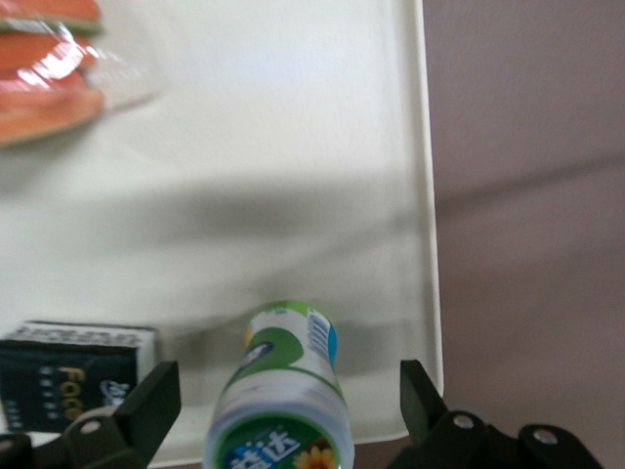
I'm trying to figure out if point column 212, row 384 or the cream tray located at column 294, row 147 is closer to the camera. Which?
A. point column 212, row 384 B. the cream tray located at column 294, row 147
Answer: B
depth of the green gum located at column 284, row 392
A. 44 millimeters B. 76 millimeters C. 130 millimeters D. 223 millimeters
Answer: C
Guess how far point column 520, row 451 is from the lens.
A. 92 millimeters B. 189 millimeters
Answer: A
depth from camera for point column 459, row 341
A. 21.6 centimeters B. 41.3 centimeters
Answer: A
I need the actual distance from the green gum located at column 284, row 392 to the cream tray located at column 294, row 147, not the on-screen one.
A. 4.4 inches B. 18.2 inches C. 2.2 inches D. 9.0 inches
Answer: A
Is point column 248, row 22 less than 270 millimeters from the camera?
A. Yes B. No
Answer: A
